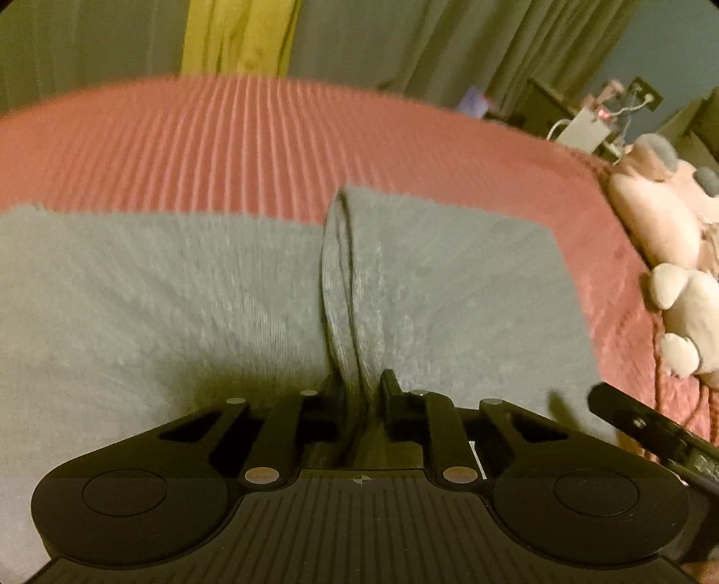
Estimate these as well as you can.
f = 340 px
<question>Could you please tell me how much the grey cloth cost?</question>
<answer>I can't tell its price from the photo.</answer>
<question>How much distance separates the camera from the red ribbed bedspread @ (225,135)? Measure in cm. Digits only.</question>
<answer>26.9</answer>
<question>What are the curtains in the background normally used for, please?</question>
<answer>Curtains are normally used to block light and give privacy.</answer>
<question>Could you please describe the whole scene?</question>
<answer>A black gripper is holding a pinched fold of grey fabric over a reddish ribbed cover. Pale plush toys lie on the right side, and curtains hang in the background, along with a strip of yellow fabric.</answer>
